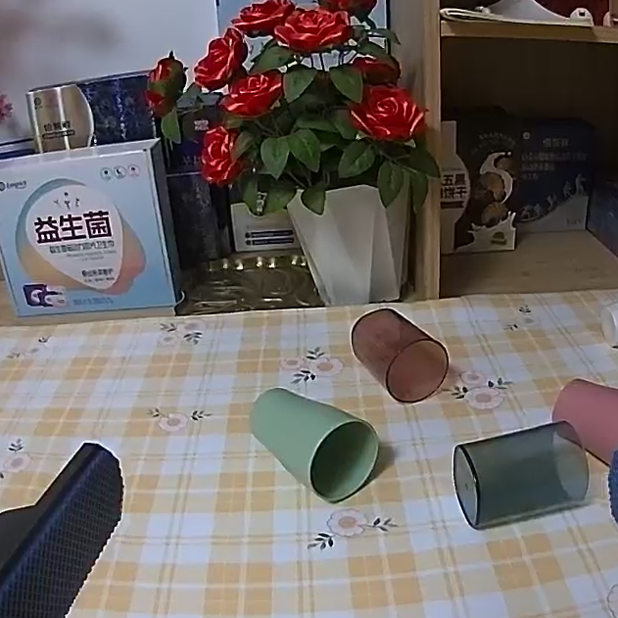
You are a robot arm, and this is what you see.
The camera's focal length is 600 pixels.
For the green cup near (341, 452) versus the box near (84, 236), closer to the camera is the green cup.
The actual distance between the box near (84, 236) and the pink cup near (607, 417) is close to 70.6 centimeters.
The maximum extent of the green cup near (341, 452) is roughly 11.5 centimeters.
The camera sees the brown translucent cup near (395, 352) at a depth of 56.7 centimeters.
